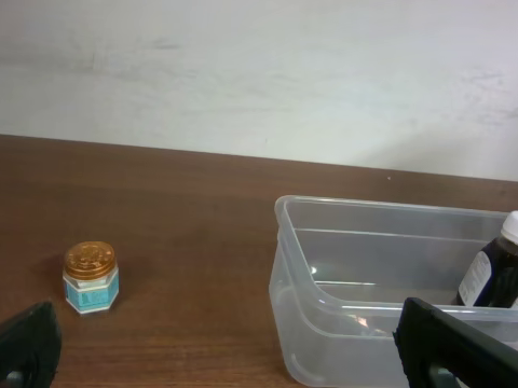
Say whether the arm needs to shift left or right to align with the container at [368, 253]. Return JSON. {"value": "right"}
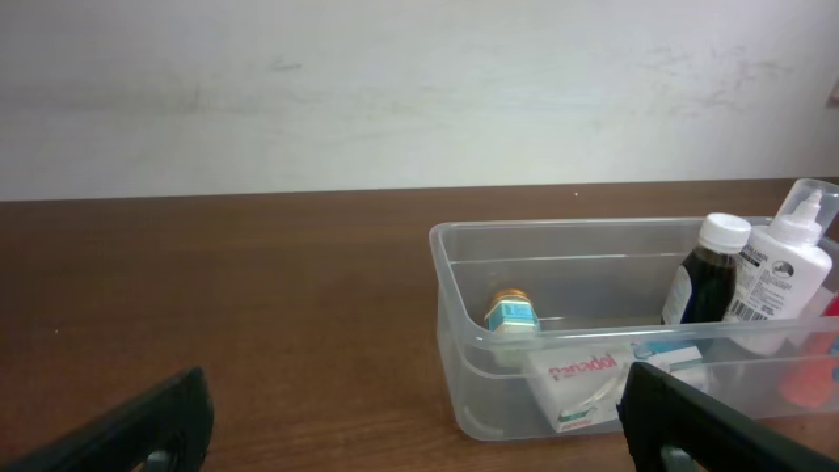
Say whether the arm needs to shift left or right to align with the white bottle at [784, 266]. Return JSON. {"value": "right"}
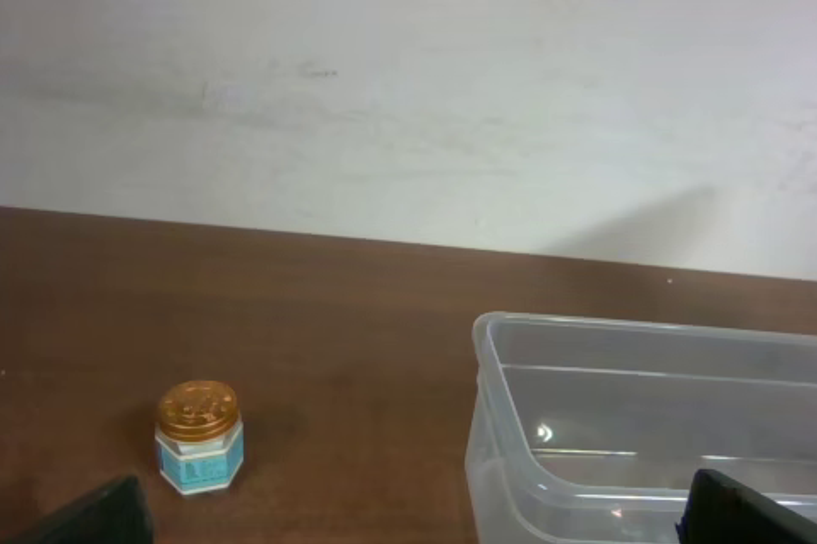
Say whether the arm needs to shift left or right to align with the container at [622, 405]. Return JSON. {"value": "right"}
